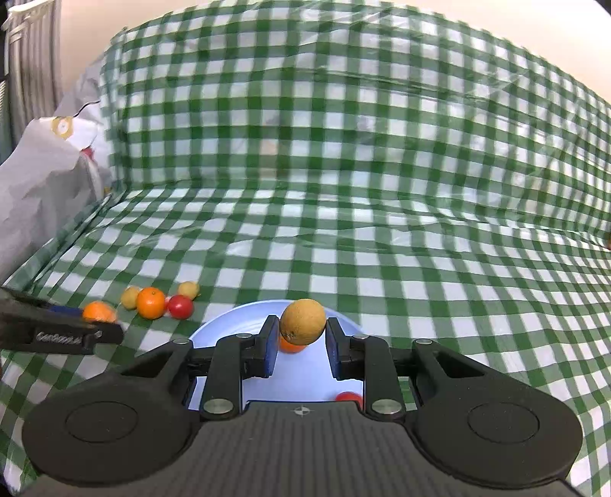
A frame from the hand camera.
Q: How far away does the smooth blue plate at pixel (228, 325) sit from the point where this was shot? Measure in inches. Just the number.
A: 11.2
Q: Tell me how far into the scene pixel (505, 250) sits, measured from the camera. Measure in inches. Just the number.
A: 17.2
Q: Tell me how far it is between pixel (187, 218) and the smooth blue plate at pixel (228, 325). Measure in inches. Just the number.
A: 10.3
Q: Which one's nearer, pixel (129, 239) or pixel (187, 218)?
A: pixel (129, 239)
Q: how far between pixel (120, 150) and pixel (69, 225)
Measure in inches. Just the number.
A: 7.8
